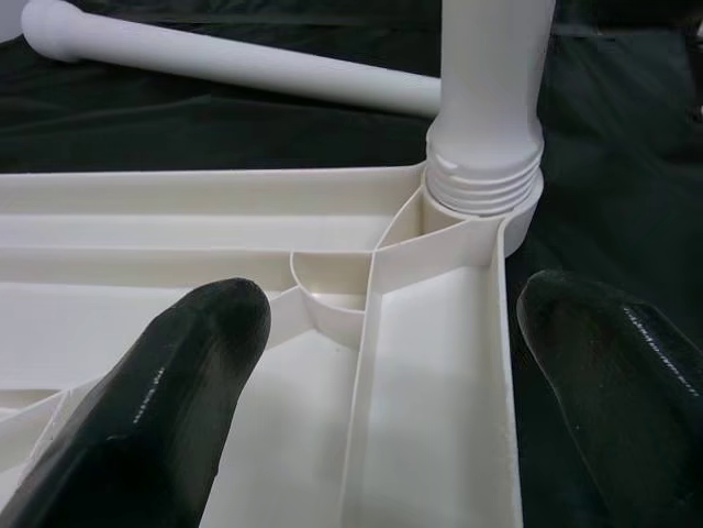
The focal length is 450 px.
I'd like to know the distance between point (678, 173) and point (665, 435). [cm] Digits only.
21.7

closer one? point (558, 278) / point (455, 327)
point (558, 278)

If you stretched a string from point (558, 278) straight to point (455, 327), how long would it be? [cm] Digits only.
9.1

